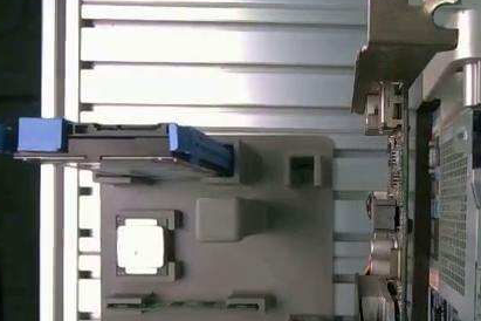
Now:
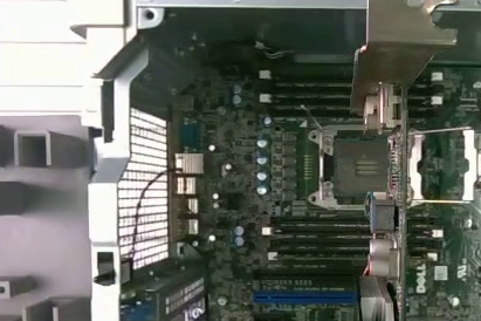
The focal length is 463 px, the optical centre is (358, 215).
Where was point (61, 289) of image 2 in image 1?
[299, 307]
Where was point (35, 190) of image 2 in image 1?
[278, 208]
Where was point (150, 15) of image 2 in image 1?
out of view
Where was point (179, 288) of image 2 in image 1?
hidden
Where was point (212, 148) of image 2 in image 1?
hidden
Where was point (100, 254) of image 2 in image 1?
out of view
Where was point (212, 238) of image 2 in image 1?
hidden
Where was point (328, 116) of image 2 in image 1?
out of view
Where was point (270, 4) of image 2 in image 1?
out of view
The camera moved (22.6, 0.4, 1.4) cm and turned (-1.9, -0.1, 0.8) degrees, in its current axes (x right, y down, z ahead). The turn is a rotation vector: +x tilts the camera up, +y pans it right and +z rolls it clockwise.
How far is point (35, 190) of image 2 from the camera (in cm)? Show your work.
Match in image 1: (278, 208)
Lens distortion: small
Corrected for the turn = (278, 208) rotated by (1.9, 0.1, -0.8) degrees = (279, 194)
Shift in x = 279 - 35 = 244 px
Pixels from centre = 279 - 358 = -79 px
Depth = (focal length * move right - pixels from centre * move ahead) / shift = (463 * 22.6 - (-79) * 1.4) / 244 = (10463.8 - (-110.6)) / 244 = 10574.4 / 244 = 43.3 cm
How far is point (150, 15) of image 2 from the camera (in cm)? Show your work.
Match in image 1: out of view, so can't triangulate
Depth by eye ~ 26.2 cm
